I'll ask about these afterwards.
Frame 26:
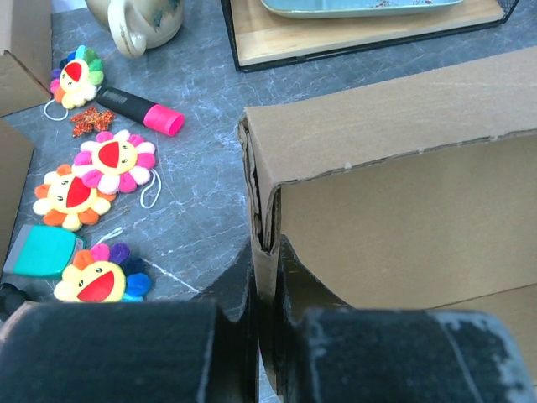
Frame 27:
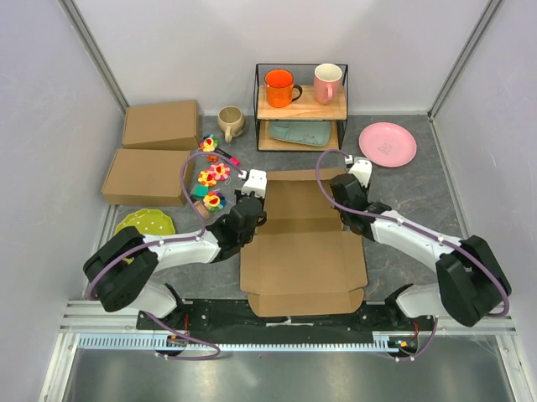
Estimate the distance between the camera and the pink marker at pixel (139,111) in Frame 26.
About 13.0 inches from the camera.
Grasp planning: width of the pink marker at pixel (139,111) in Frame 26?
Something like 1.0 inches.
